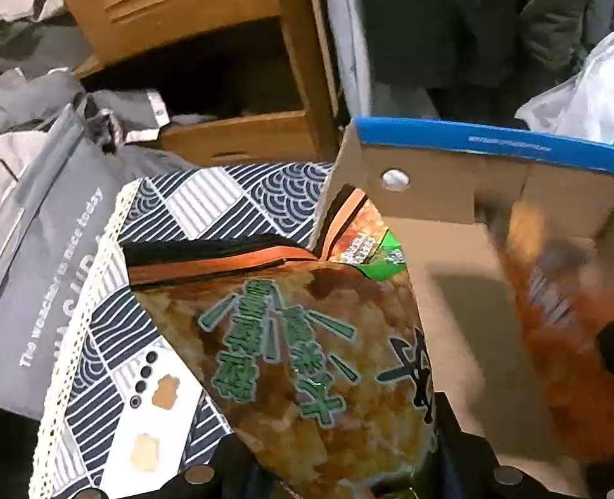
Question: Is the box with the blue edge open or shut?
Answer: The box is open.

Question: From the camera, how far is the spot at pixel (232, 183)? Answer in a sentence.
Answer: I'd say 41.0 cm.

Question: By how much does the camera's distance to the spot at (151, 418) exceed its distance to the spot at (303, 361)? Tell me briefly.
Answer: Roughly 21.1 cm.

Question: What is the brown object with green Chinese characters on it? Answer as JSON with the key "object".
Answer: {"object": "snack bag"}

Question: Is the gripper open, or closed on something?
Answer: Closed on something

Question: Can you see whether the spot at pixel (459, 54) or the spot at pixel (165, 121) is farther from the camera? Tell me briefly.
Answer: Farther: the spot at pixel (165, 121)

